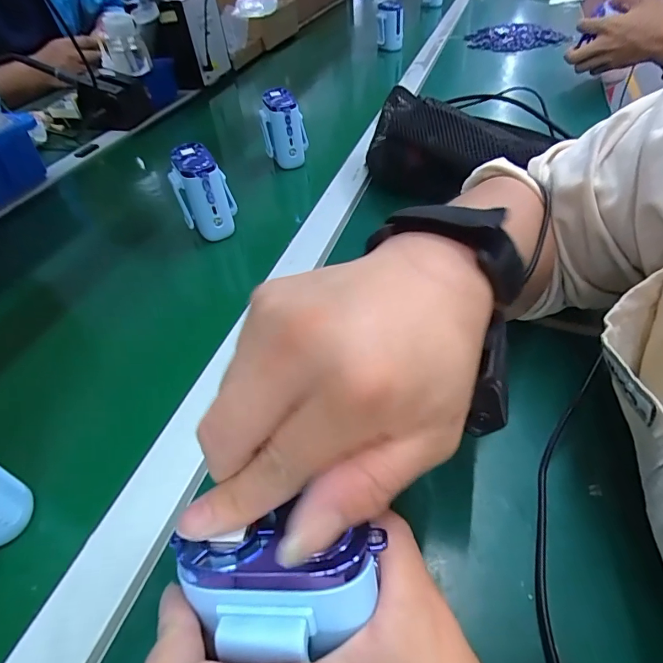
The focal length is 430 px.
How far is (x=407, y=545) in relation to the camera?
6.02 inches

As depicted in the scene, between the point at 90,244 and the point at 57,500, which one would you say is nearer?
the point at 57,500

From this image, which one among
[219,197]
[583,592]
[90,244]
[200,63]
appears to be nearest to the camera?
[583,592]

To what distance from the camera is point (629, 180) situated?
233 millimetres

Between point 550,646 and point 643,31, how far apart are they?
0.796m

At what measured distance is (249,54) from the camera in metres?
1.009

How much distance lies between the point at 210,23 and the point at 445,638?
3.303 feet

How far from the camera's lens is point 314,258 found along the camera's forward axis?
42.4 cm

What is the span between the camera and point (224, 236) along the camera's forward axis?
46.8cm

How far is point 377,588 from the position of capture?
0.467 ft

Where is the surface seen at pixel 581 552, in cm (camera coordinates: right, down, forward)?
(13.3, 11.7, 22.6)

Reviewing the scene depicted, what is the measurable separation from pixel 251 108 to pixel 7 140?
592 mm

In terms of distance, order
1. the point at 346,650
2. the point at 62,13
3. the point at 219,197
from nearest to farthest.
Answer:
the point at 346,650, the point at 219,197, the point at 62,13

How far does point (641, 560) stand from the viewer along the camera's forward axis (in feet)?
0.720

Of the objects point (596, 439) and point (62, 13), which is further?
point (62, 13)

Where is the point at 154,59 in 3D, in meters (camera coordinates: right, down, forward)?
(-0.329, -0.506, 0.792)

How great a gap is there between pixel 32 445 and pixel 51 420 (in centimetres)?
3.1

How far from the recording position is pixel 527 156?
413mm

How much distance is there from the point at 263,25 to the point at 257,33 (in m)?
0.028

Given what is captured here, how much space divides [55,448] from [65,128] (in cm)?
58.3

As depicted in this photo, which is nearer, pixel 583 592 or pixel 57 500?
pixel 583 592

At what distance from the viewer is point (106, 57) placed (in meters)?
0.746

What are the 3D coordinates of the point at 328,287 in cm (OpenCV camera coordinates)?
(-0.1, -1.5, 14.7)
